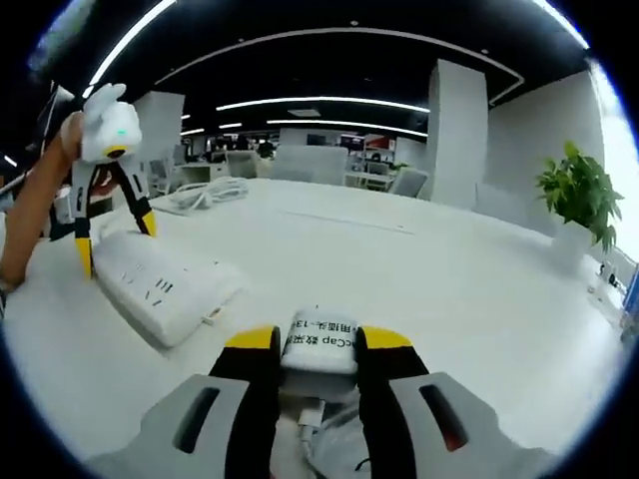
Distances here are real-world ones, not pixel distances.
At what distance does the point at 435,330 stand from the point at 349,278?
0.102 m

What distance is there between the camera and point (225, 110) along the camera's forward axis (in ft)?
13.953

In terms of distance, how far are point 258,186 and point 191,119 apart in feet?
17.576

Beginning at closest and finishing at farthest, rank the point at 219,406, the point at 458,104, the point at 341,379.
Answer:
the point at 219,406
the point at 341,379
the point at 458,104

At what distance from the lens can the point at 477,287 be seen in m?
0.202

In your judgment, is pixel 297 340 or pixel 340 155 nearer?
pixel 297 340

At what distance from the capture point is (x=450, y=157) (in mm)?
2029

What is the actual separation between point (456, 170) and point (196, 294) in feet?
8.931

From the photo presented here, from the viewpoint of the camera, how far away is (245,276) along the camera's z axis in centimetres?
20.0

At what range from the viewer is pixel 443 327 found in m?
0.145

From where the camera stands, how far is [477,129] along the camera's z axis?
5.754ft

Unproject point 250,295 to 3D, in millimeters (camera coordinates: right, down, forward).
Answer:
(-61, 50, 173)

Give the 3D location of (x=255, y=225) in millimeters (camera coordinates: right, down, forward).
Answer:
(-111, -24, 350)

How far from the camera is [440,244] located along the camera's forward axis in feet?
1.095

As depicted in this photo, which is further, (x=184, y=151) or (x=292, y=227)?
(x=184, y=151)

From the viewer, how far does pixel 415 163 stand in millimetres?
4442

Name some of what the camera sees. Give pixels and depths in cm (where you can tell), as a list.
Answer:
- charger (320, 340): 9.6 cm
- plant (584, 189)
- strip (160, 279): 12.0 cm

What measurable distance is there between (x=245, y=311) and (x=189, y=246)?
156mm
